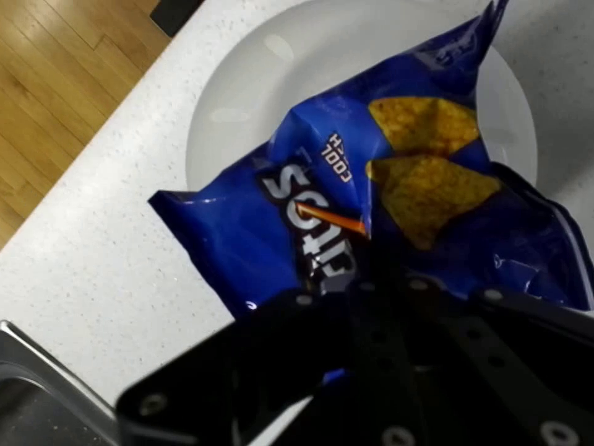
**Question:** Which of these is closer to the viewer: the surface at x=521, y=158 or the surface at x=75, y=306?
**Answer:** The surface at x=521, y=158.

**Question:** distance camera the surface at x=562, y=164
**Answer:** 0.326 m.

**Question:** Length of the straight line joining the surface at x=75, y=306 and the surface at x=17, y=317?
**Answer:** 0.070 m.

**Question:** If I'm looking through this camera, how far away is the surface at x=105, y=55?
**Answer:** 1.203 m.

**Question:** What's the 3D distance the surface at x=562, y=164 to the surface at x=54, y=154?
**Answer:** 1.368 m.

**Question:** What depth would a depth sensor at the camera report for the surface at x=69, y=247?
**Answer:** 0.409 m.

